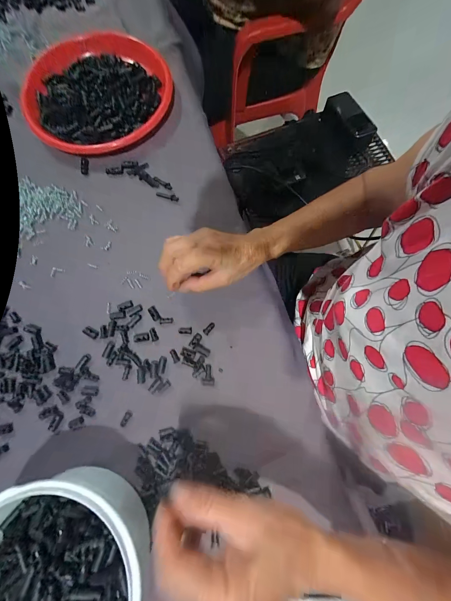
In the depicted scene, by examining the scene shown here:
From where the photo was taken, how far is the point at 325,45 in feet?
1.67

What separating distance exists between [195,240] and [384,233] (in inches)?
7.52

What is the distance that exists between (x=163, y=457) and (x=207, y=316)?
0.562ft

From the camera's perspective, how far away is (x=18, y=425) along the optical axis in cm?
29.4

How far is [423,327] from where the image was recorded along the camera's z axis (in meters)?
0.18

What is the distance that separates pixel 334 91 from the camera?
672 millimetres

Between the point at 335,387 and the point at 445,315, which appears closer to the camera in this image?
the point at 445,315

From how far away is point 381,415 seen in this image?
0.23 meters

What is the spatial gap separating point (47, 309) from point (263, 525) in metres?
0.34

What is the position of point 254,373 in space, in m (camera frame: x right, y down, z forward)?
(0.035, 0.090, 0.307)

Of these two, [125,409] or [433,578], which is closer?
[433,578]

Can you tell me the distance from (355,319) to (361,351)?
32 millimetres

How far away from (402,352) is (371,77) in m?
0.84

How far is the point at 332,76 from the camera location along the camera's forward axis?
620 millimetres

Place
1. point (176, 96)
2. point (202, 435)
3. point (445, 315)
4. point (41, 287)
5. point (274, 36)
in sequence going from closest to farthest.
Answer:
point (445, 315) → point (202, 435) → point (41, 287) → point (176, 96) → point (274, 36)

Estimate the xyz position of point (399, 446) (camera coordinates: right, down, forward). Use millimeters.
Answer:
(152, 127, 216)

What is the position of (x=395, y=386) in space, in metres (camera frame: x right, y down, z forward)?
(0.149, 0.075, 0.217)

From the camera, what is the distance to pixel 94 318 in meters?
0.33

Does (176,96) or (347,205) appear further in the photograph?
(176,96)

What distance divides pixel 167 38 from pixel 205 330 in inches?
19.65

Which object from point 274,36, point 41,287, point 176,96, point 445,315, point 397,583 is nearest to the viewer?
point 445,315

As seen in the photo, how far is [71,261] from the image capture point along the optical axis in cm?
34.2

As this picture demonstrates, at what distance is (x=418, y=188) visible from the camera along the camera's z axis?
8.54 inches
